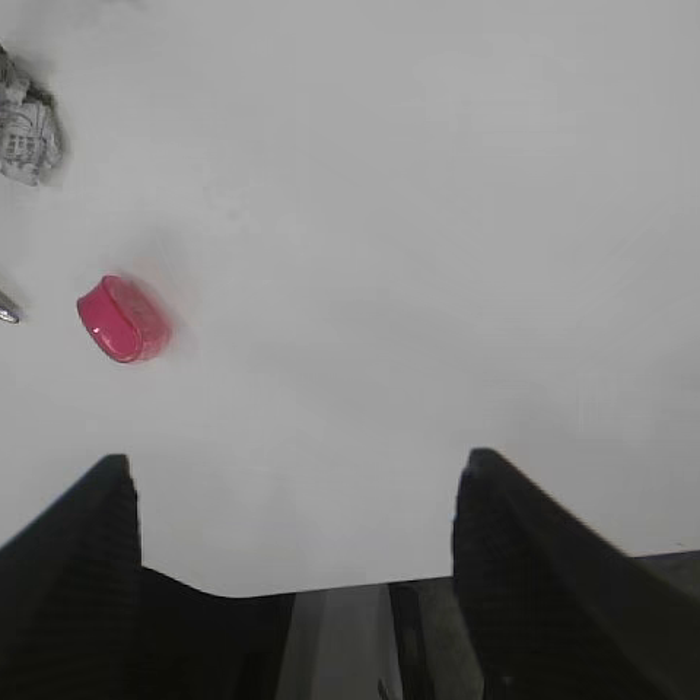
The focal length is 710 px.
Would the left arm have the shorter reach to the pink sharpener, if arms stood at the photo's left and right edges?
yes
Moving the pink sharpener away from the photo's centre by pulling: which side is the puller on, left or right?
left
